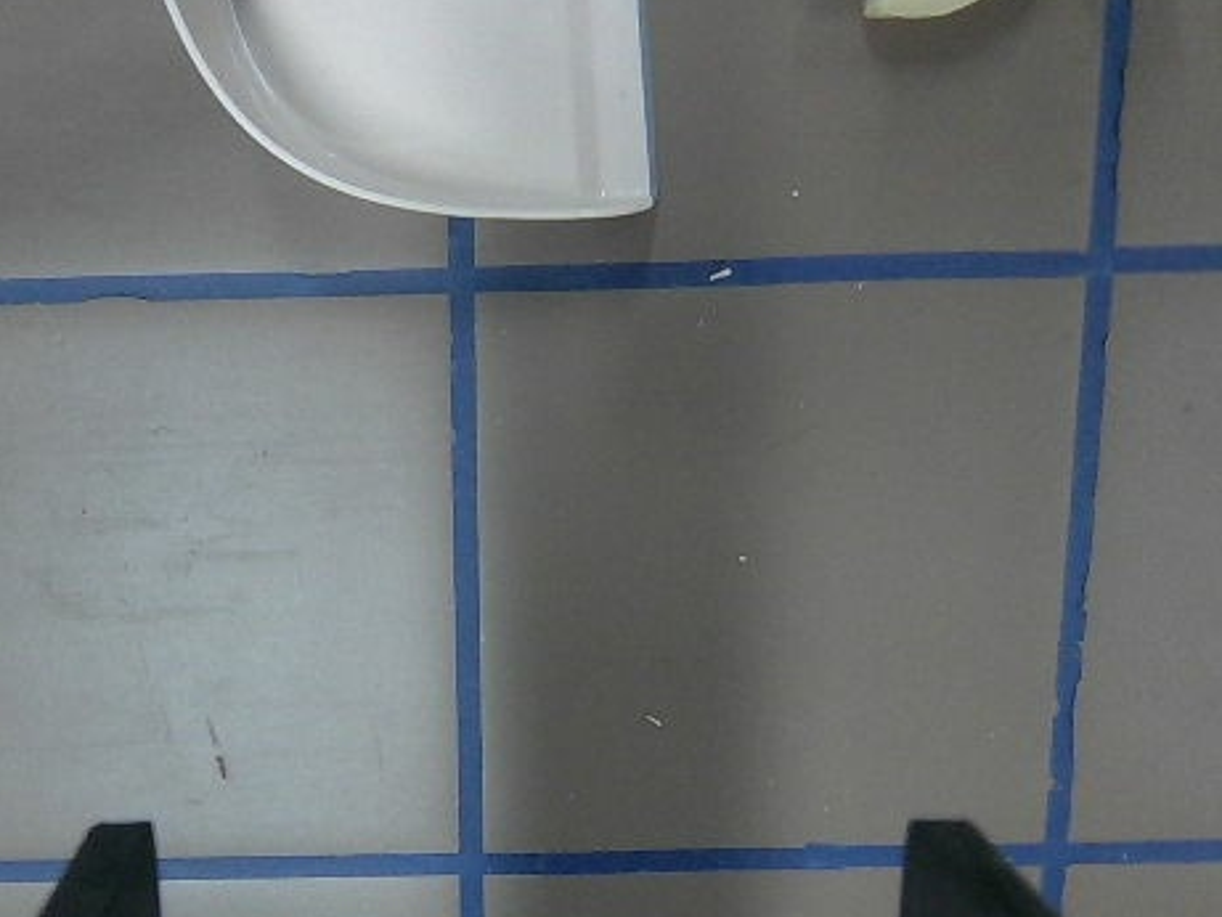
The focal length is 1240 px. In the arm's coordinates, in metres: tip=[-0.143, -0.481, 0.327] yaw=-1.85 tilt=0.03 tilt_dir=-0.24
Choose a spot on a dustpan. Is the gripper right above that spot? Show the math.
Dustpan: pixel (422, 56)
Spot straight below the gripper: (493, 484)
Offset right in the picture ≈ -0.023 m
Offset up in the picture ≈ 0.158 m
Picture right, in the arm's axes = (cos(yaw), sin(yaw)) = (cos(-1.85), sin(-1.85)) = (-0.276, -0.961)
Picture up, in the arm's axes = (-sin(yaw), cos(yaw)) = (0.961, -0.276)
Move = offset right · picture right + offset up · picture up = -0.023 · (-0.276, -0.961) + 0.158 · (0.961, -0.276) = (0.158, -0.022) m
Target = tip + move = (-0.143, -0.481) + (0.158, -0.022) = (0.015, -0.503) m
Distance to move = √(0.158² + (-0.022)²) = 0.160 m
Lined up (within 0.02 m)? 0.160 ≥ 0.02, so no
